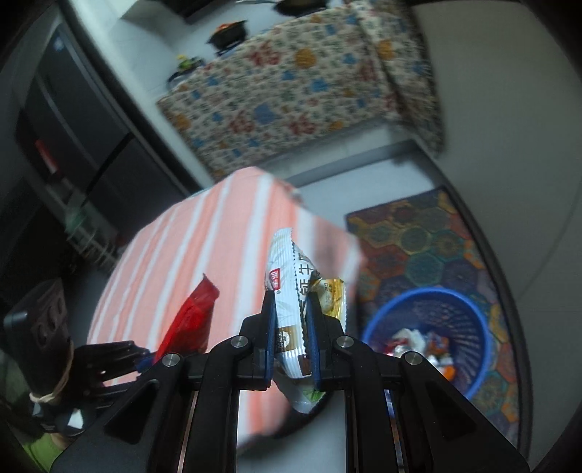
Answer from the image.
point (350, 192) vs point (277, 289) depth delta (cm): 89
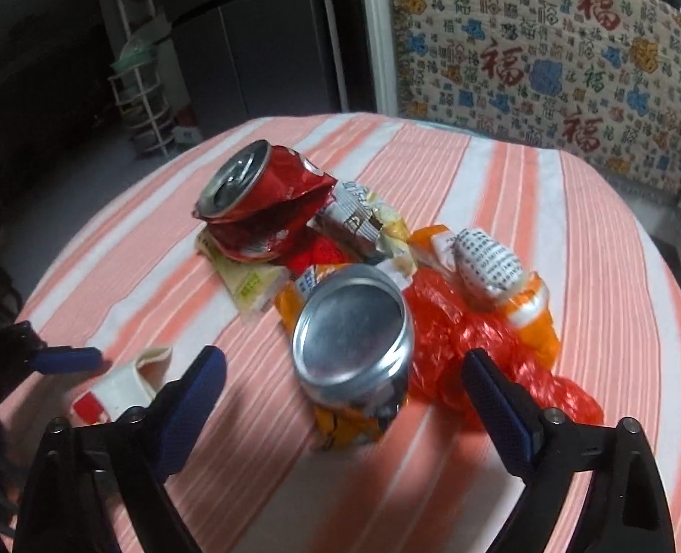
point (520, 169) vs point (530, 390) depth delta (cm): 15
